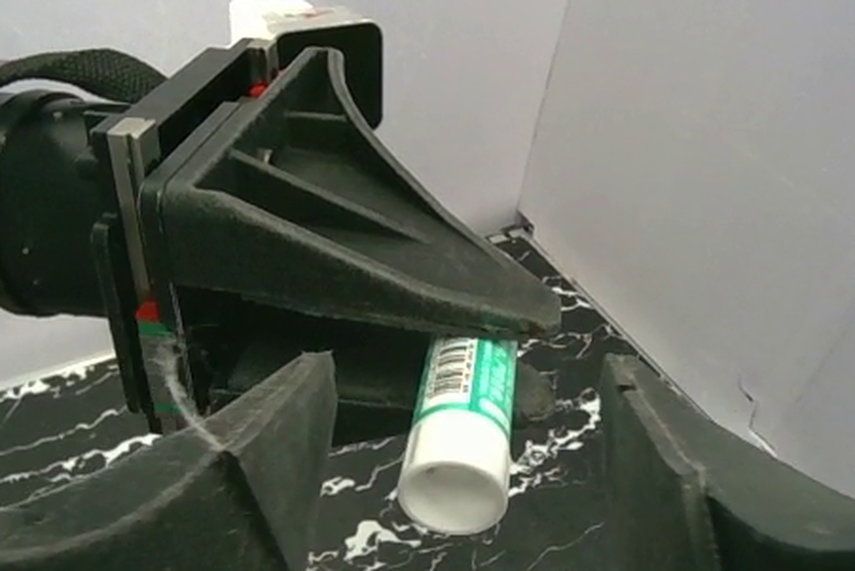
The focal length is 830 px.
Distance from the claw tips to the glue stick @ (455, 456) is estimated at 0.6 inches.
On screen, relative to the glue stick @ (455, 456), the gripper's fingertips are higher.
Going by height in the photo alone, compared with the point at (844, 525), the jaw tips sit higher.
